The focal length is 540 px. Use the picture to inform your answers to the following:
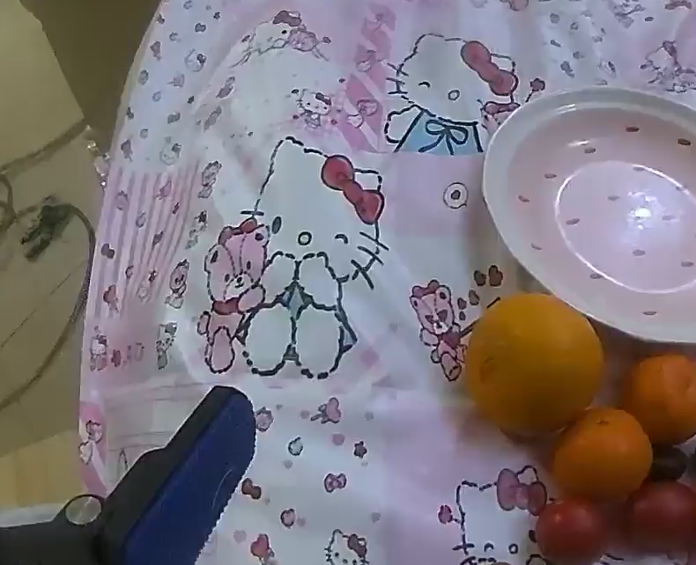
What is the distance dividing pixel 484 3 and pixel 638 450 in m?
0.380

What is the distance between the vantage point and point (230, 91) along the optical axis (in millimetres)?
360

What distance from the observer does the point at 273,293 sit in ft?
0.861

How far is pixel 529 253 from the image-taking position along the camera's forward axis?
0.863ft

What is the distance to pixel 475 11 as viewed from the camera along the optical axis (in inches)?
15.87

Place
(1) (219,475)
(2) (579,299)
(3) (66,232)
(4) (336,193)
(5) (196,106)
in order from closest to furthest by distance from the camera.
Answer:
(1) (219,475) < (2) (579,299) < (4) (336,193) < (5) (196,106) < (3) (66,232)

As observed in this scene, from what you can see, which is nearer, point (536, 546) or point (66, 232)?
point (536, 546)

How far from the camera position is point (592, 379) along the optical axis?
0.683 feet

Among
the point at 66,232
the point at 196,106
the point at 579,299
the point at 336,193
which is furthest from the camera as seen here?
the point at 66,232

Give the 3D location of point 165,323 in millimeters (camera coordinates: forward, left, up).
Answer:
(276, 98, -22)

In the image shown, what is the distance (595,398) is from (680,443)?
47mm

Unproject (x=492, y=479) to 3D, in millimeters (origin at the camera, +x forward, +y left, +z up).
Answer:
(220, -59, -87)

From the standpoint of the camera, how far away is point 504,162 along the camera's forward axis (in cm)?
30.0

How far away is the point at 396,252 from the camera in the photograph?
0.930ft

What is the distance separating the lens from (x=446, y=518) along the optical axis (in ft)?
0.685

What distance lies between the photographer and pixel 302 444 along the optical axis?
0.225 meters

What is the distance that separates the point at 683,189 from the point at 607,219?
0.217 ft

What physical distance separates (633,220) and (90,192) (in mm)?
1045

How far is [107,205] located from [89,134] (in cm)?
96.4

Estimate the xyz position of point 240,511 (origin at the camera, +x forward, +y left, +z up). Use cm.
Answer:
(21.1, 4.9, -9.5)

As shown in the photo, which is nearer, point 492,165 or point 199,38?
point 492,165

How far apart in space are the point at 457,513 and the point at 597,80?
30.9cm

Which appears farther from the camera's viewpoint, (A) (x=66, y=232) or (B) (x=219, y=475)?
(A) (x=66, y=232)
